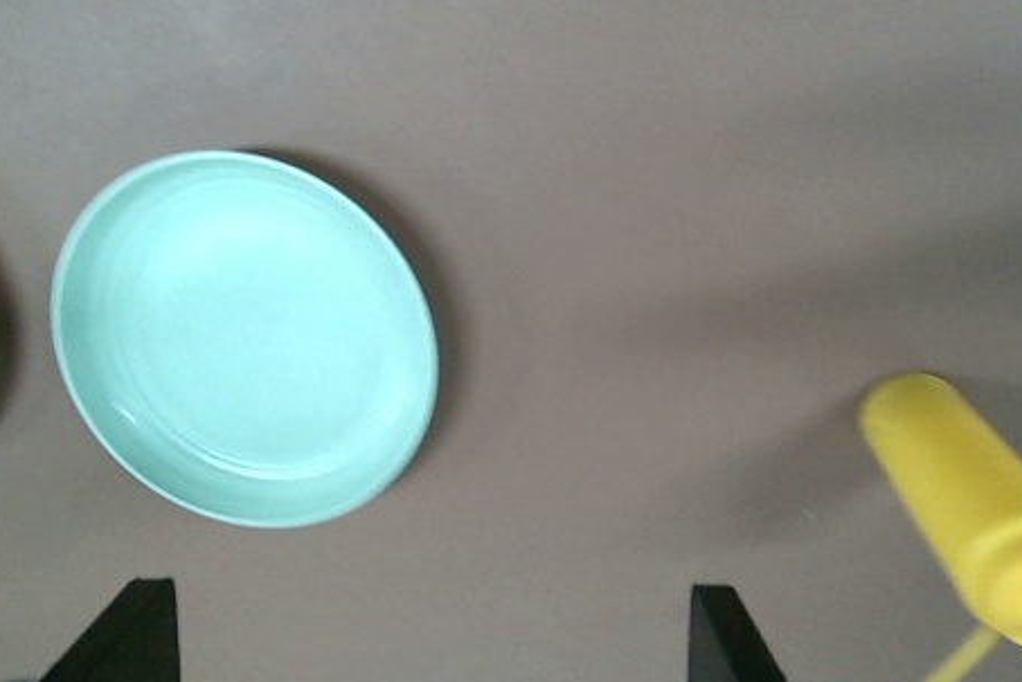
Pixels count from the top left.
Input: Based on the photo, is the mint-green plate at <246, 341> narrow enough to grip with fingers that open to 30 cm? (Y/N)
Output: Y
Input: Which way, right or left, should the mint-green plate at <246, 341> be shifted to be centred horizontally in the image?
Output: right
